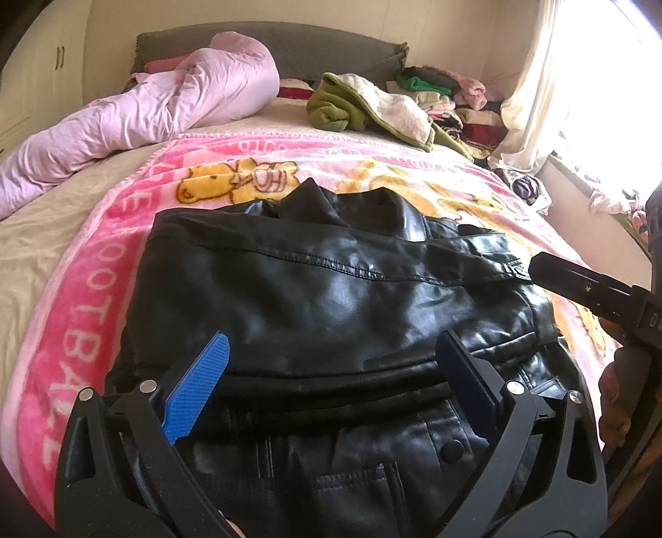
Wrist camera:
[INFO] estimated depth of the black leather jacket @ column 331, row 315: 0.183 m
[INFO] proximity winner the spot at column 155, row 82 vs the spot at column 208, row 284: The spot at column 208, row 284
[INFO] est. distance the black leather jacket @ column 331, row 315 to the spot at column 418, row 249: 0.130 m
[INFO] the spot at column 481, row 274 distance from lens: 0.235 m
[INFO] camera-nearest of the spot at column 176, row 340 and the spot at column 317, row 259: The spot at column 176, row 340
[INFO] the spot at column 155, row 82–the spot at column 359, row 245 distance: 0.852 m
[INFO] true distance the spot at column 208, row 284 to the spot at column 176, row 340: 0.049 m
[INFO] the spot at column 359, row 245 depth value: 0.241 m
